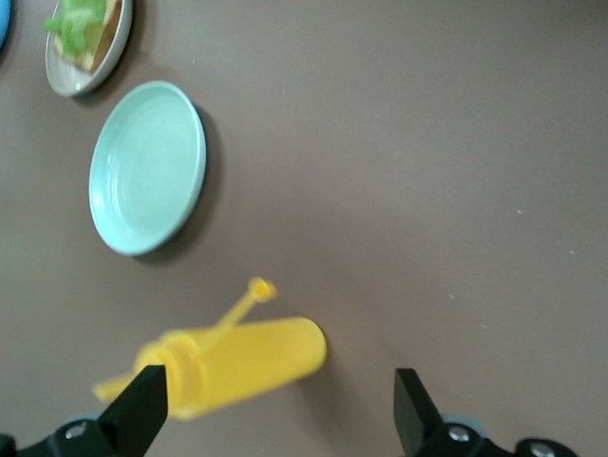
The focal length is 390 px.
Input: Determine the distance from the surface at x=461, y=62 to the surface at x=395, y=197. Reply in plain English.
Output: Just about 111 millimetres.
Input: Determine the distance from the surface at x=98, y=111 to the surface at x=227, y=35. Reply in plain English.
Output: Just about 246 millimetres.
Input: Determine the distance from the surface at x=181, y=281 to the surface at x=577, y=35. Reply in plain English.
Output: Just about 401 millimetres.
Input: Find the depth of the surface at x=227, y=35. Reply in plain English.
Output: I'd estimate 434 millimetres.
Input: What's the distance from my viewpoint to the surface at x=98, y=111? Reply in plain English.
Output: 557 millimetres.
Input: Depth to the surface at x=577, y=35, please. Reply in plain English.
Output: 253 millimetres, roughly.
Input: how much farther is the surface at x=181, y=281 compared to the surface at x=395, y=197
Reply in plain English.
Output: That's about 117 millimetres.
